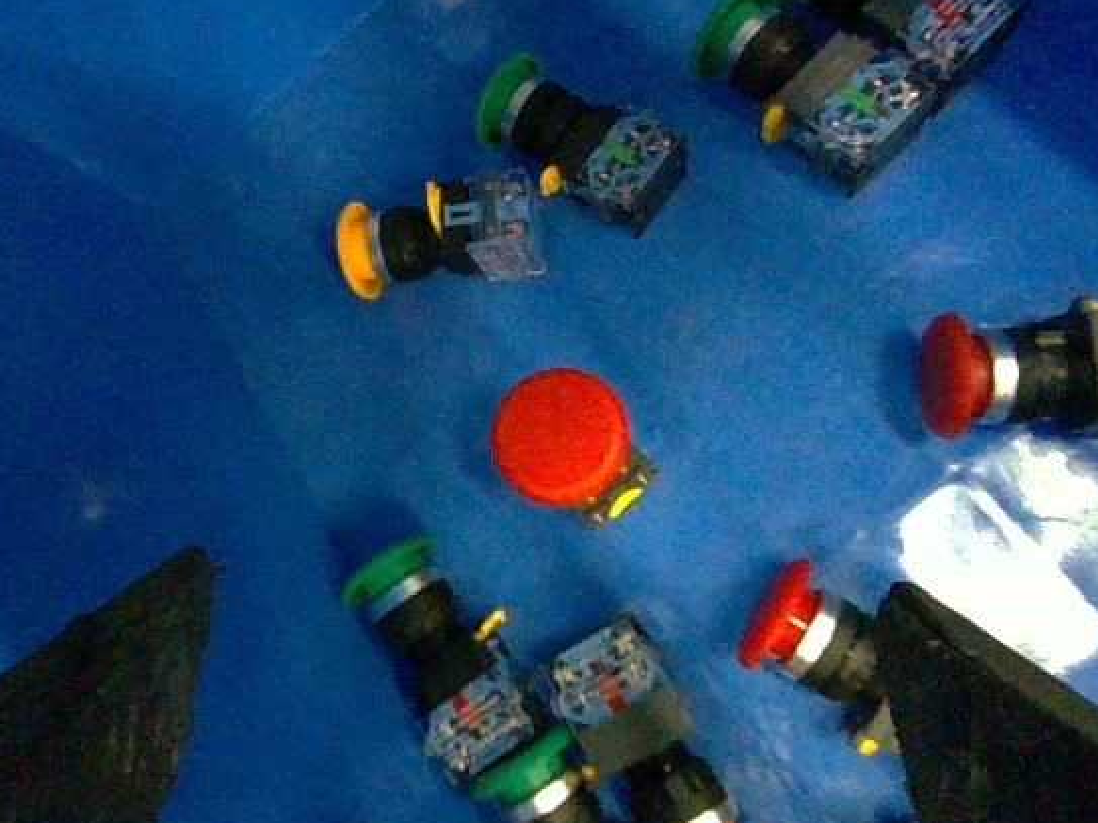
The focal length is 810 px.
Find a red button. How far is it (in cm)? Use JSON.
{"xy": [561, 431], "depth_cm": 21.1}
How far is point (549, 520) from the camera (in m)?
0.282
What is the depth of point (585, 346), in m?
0.291
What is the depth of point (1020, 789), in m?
0.078
